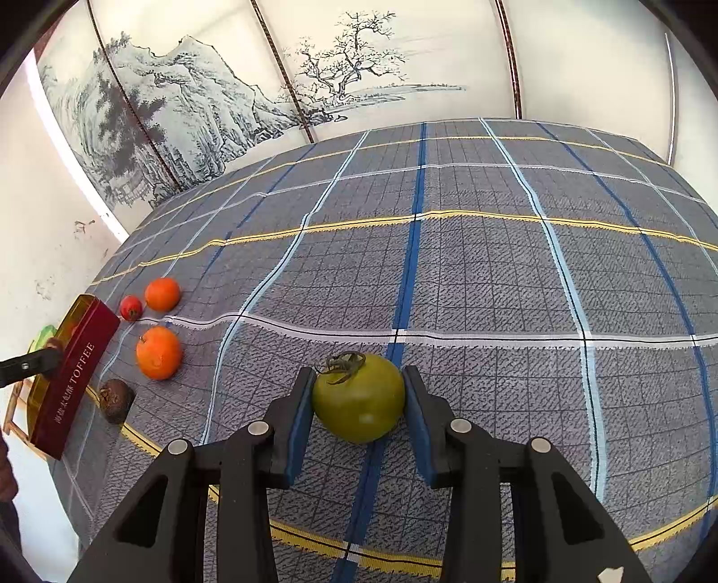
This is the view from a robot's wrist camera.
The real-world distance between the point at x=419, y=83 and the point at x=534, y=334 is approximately 563 millimeters.
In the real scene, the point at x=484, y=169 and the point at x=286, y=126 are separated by 542 millimeters, point to point.
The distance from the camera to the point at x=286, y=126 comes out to 568 millimeters.
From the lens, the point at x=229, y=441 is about 69 millimeters away.
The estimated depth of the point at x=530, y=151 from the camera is 252 millimeters.
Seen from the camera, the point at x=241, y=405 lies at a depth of 142 millimeters.
